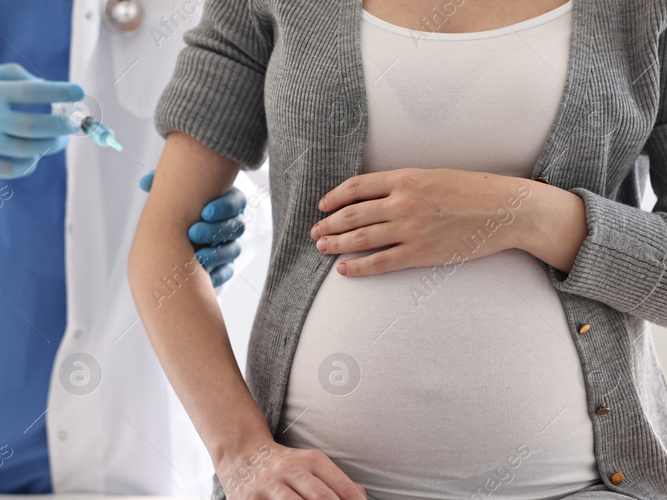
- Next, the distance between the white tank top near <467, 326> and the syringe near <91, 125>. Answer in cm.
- around 49.5 cm
